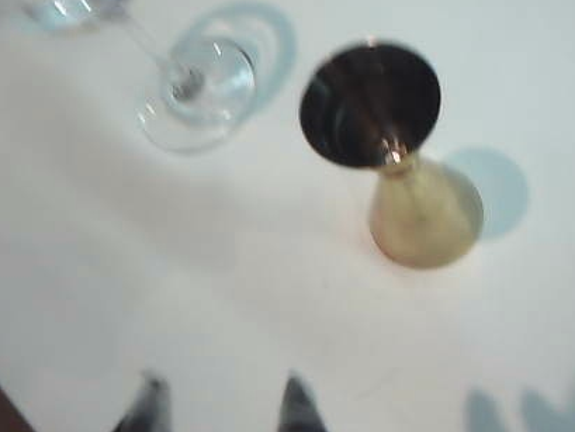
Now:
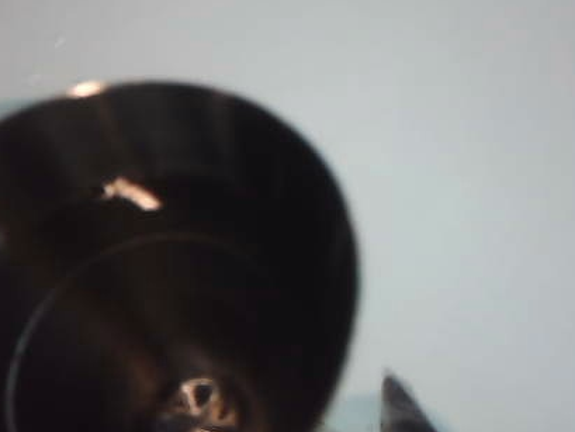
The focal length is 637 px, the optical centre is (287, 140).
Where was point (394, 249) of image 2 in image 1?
[488, 64]
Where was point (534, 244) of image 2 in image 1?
out of view
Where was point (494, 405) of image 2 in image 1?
[547, 143]
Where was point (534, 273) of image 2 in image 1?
out of view
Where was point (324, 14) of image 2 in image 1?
out of view
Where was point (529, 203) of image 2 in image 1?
out of view
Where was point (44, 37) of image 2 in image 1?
out of view
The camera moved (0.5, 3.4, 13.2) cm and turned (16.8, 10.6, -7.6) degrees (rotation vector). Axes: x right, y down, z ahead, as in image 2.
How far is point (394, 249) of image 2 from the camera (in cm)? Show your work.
In image 1: (488, 64)
Lens distortion: small
Without the rotation = (488, 64) rotated by (-16.8, -10.6, 7.6) degrees = (361, 271)
Parallax in x = 361 - 394 = -33 px
Pixels from centre = 361 - 287 = 74 px
Depth = (focal length * move right - pixels from centre * move ahead) / parallax = (637 * 0.5 - 74 * 13.2) / (-33) = (318.5 - 976.8) / (-33) = -658.3 / (-33) = 19.9 cm
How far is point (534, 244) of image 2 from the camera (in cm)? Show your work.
In image 1: out of view, so can't triangulate
Estimated depth ~ 18.7 cm
